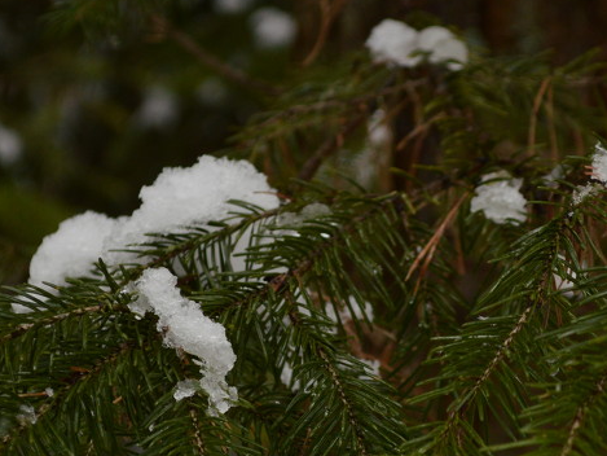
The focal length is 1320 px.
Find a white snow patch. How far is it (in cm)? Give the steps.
Position in the image: (149, 218)
Edges: (31, 267), (260, 171)
Size in the image = sqrt((260 - 31)^2 + (267 - 171)^2) = 248 px
Real size ≈ 9.6 cm
Depth = focal length * real size / size in the image = 1320 * 9.6 / 248 = 51.1 cm
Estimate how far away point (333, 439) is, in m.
0.423
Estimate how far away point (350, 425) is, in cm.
42.3
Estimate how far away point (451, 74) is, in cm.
60.4
